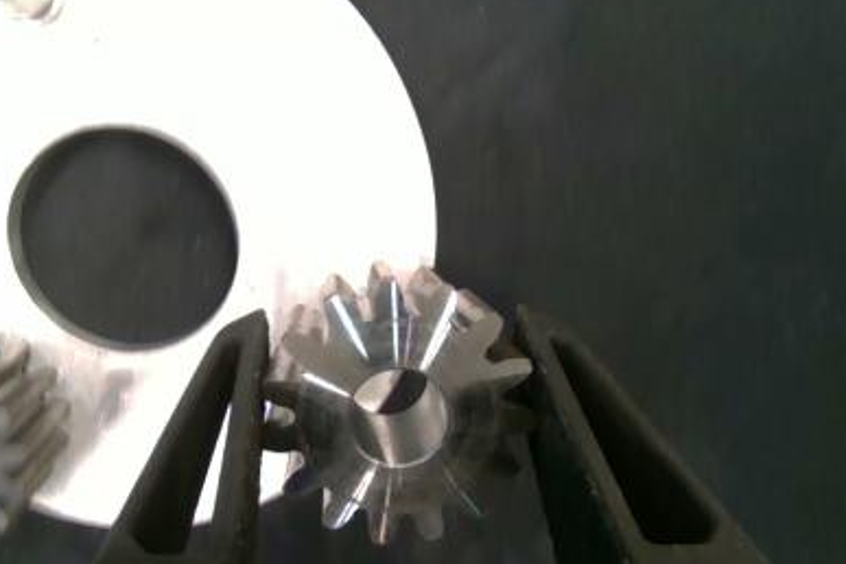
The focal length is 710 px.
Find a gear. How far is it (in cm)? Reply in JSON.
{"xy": [409, 451], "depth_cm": 10.7}
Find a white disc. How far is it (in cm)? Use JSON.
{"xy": [228, 60], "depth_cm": 14.9}
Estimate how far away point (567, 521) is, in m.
0.093
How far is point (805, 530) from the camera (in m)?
0.185
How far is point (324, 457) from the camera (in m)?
0.108
